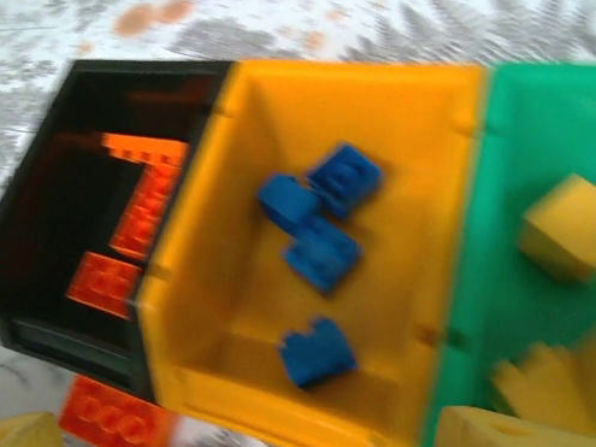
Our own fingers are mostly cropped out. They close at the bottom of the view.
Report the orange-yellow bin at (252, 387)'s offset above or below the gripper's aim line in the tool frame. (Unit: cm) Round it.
7 down

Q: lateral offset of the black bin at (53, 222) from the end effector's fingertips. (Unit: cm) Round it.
12 left

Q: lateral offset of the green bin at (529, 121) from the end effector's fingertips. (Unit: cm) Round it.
13 right

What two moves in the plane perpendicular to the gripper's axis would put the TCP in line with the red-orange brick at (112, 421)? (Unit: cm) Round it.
7 left, 12 down

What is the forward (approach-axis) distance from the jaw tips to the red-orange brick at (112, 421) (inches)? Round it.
5

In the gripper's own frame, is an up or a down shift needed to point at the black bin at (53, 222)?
down

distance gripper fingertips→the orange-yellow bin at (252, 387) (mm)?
124

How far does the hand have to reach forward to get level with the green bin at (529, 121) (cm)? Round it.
14

